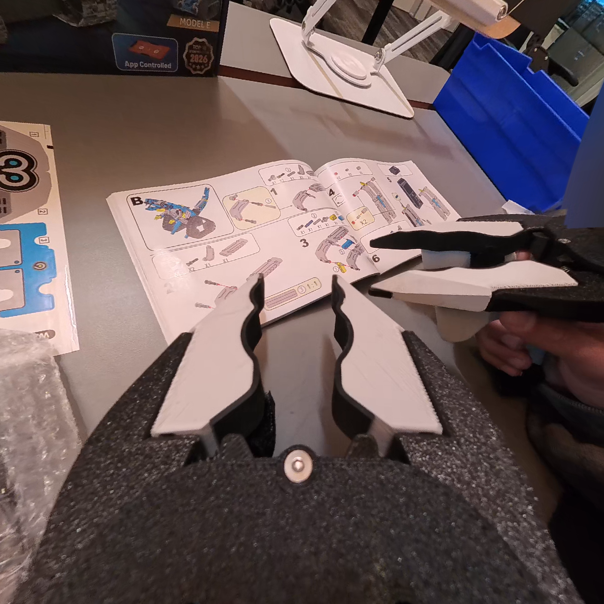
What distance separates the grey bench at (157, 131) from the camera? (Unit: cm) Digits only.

21.2

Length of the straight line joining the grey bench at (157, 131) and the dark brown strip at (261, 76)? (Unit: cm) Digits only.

17.5

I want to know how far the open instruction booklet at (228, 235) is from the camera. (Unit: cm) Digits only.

19.0

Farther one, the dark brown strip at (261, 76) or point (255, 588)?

dark brown strip at (261, 76)

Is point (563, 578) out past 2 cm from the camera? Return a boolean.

true

